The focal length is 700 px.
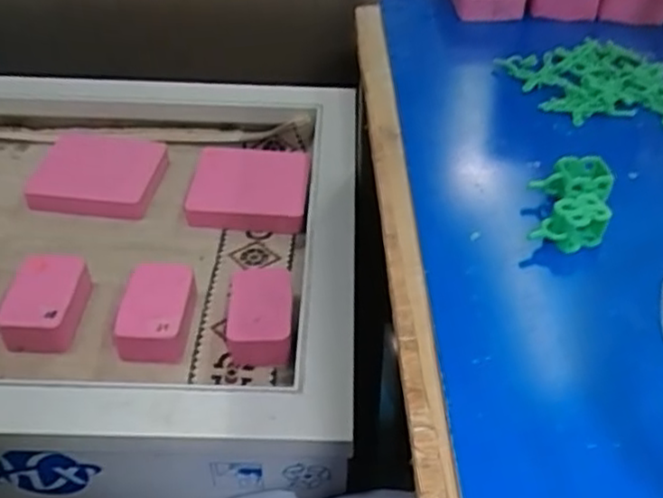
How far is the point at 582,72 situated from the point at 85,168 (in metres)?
0.435

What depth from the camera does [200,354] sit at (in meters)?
0.521

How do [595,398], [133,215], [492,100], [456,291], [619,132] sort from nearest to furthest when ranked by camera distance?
[595,398] < [456,291] < [619,132] < [492,100] < [133,215]

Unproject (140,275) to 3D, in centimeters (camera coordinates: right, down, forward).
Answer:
(-14.1, 1.9, 52.1)

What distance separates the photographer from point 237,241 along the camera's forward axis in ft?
1.967

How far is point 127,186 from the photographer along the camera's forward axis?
2.009 ft

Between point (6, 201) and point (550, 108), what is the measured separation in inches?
18.13

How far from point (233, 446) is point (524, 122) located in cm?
25.6

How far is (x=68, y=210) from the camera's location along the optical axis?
0.615m

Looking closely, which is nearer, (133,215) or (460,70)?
(460,70)

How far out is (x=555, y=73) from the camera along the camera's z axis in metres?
0.412

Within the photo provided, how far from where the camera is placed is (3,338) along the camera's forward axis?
501 millimetres

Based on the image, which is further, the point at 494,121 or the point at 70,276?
the point at 70,276

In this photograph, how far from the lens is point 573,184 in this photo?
321 mm

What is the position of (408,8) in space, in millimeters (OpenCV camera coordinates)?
(53, -164, 476)

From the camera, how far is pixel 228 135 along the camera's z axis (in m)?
0.699

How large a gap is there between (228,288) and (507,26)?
11.19 inches

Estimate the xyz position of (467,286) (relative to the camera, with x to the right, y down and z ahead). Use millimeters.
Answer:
(56, 15, 288)

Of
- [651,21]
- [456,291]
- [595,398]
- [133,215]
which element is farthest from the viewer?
[133,215]

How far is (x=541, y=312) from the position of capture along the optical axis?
0.927 feet

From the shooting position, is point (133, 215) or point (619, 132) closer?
point (619, 132)

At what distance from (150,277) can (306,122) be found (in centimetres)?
24.6
